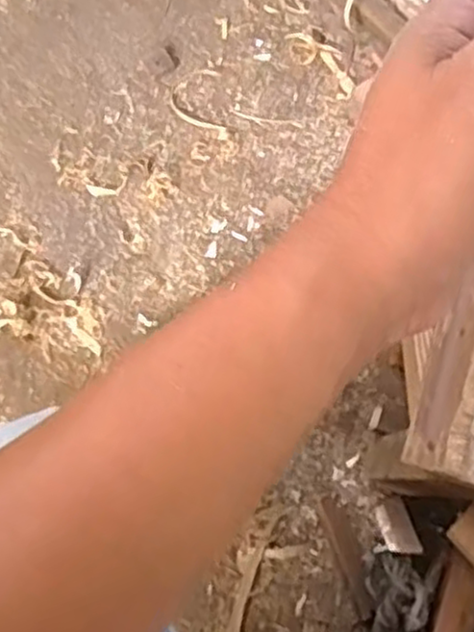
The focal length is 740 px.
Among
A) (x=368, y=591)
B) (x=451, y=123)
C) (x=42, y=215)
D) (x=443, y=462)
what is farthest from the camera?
(x=42, y=215)

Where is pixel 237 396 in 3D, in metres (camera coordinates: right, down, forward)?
(0.000, 0.022, 0.206)

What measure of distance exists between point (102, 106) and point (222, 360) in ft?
2.24

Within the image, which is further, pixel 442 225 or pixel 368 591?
pixel 368 591

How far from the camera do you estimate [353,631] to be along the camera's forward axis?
0.71 metres

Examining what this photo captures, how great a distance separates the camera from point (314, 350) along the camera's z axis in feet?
0.69

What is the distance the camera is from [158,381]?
20.7cm

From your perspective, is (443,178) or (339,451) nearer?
(443,178)

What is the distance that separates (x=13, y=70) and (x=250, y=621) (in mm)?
638

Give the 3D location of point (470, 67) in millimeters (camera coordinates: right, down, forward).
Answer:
(63, -67, 201)

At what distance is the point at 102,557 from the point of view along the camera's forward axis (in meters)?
0.20

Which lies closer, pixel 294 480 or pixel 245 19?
pixel 294 480

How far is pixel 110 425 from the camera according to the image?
0.20 metres

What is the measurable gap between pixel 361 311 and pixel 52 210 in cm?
63.9

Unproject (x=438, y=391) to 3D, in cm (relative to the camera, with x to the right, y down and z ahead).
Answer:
(12.2, 4.5, 46.3)

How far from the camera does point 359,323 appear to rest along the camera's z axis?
21.0 centimetres

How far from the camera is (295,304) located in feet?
0.67

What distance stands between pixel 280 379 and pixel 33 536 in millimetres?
78

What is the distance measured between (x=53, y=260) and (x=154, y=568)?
24.20 inches

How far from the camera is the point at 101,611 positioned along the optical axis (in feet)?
0.67

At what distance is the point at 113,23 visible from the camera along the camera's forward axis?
85.0 cm

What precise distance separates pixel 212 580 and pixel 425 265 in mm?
578

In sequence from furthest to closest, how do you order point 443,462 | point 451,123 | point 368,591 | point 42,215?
point 42,215
point 368,591
point 443,462
point 451,123
